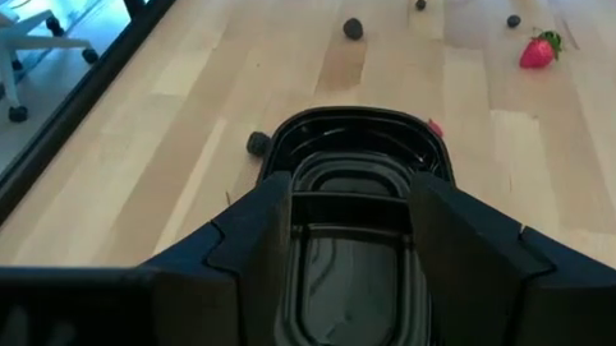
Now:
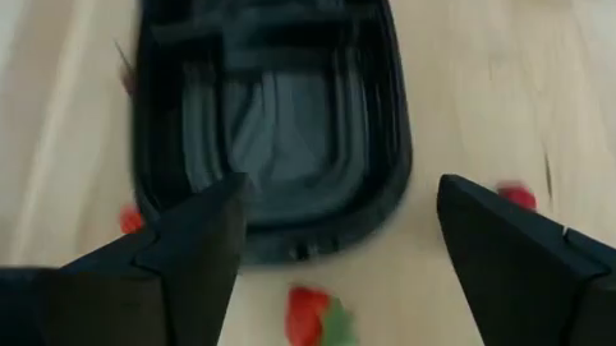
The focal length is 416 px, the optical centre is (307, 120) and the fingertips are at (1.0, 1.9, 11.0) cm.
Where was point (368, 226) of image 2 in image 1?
out of view
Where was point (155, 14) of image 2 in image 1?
[269, 177]
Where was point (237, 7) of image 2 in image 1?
[332, 179]
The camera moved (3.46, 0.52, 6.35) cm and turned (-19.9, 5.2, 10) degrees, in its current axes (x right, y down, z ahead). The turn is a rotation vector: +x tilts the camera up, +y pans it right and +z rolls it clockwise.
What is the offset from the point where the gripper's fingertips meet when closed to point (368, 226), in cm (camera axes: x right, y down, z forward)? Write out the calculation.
Match in image 1: out of view, so can't triangulate
Estimated depth ≈ 20.2 cm
Right of the camera = (x − centre x) × depth / focal length = (368 − 307) × 20.2 / 416 = 3.0 cm
Down from the camera = (y − centre y) × depth / focal length = (226 − 120) × 20.2 / 416 = 5.1 cm
From the fingertips = (right, down, depth) − fingertips = (3.0, 5.1, 20.2) − (1.0, 1.9, 11.0) = (2.0, 3.2, 9.2) cm
Would the fingertips close on that exact spot? no
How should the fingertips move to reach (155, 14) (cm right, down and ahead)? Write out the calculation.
Match in image 1: (269, 177)
Lens distortion: small
Corrected for the turn = (269, 177) rotated by (19.9, -5.2, -10) degrees = (228, 41)
Disparity in x = 228 − 155 = 73 px
Pixels from centre = 228 − 307 = -79 px
Depth = (focal length × move right − pixels from centre × move ahead) / disparity = (416 × 3.46 − (-79) × 6.35) / 73 = (1439.36 − (-501.65)) / 73 = 1941.01 / 73 = 26.6 cm
Right of the camera = (x − centre x) × depth / focal length = (155 − 307) × 26.6 / 416 = -9.7 cm
Down from the camera = (y − centre y) × depth / focal length = (14 − 120) × 26.6 / 416 = -6.8 cm
From the fingertips = (right, down, depth) − fingertips = (-9.7, -6.8, 26.6) − (1.0, 1.9, 11.0) = (-10.7, -8.7, 15.6) cm
Would the fingertips close on that exact spot? no
